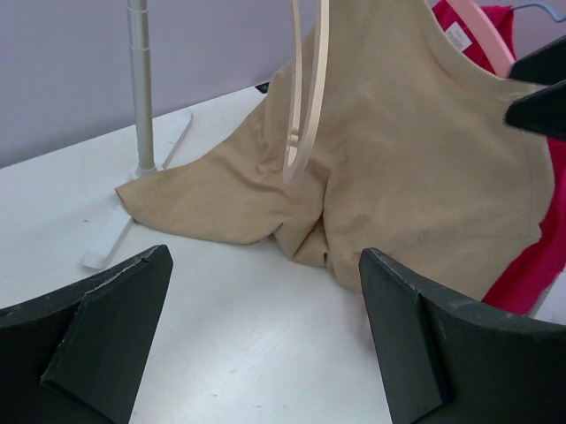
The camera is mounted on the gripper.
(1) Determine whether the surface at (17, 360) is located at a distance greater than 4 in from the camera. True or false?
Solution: false
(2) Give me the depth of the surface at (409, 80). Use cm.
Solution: approximately 38.2 cm
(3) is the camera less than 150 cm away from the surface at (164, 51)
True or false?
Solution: true
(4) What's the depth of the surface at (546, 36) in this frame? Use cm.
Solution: approximately 55.5 cm
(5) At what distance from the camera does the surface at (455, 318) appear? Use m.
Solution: approximately 0.072 m
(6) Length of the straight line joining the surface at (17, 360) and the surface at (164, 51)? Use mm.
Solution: approximately 676 mm
